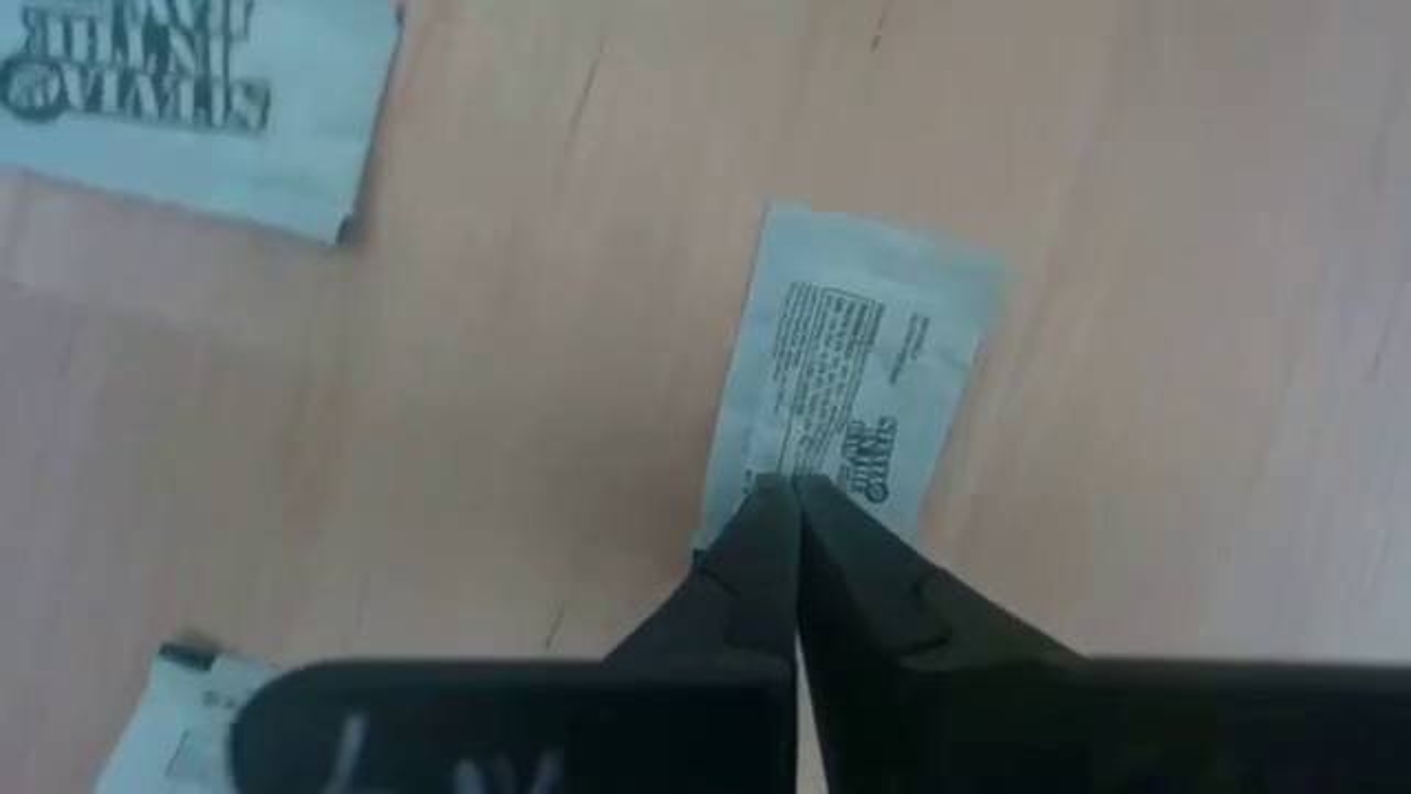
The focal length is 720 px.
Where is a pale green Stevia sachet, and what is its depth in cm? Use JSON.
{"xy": [858, 376], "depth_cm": 8.9}
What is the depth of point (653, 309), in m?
0.084
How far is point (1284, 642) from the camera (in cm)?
10.3
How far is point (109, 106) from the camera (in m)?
0.074
